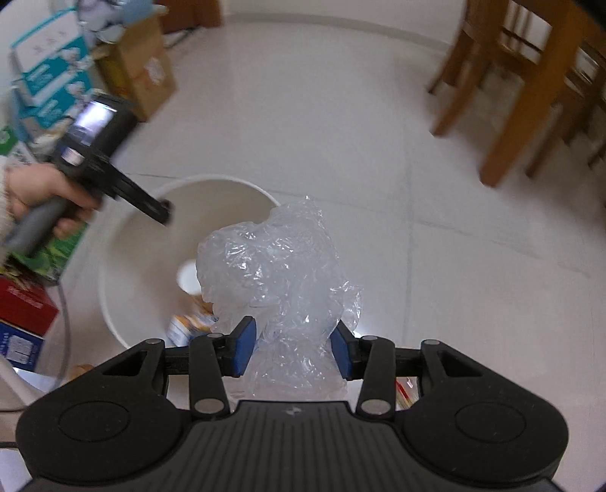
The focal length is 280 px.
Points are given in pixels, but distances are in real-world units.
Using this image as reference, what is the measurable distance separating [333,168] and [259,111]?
0.34 m

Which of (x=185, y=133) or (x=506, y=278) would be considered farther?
(x=185, y=133)

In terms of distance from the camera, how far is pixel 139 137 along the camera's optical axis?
0.80 m

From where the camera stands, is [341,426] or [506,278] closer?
[341,426]

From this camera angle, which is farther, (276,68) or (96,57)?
(276,68)

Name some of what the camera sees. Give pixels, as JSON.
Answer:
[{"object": "crumpled clear plastic bag", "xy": [280, 273]}]

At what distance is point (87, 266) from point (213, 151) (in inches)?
18.24

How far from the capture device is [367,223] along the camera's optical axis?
63.8 cm

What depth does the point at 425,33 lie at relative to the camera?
117.4 centimetres

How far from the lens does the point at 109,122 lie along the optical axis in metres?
0.19

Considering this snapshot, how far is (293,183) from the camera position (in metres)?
0.69

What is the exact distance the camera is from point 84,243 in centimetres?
62.2

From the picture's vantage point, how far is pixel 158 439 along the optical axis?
4.5 cm

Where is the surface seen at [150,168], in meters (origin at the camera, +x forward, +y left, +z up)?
(0.725, 0.413, 0.275)

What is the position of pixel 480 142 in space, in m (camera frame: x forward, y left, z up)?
(0.808, -0.677, 0.442)

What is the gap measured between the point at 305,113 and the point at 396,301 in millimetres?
635

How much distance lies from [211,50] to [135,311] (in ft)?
4.59

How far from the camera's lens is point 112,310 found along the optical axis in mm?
278
